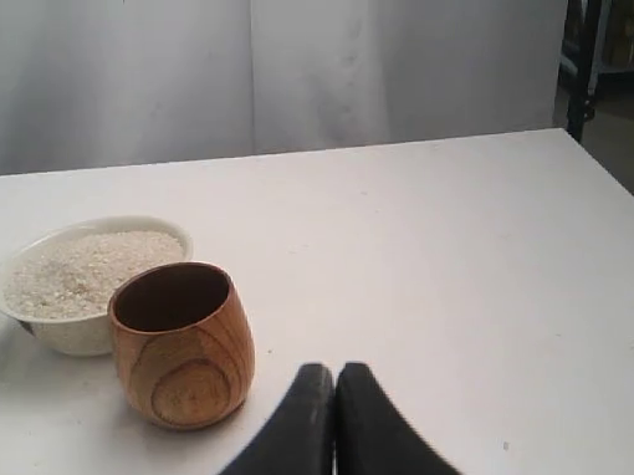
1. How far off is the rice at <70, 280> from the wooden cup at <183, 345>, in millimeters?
109 mm
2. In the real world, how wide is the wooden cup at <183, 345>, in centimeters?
7.2 cm
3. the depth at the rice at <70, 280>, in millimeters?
372 mm
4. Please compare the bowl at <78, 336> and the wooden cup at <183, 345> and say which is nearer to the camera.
the wooden cup
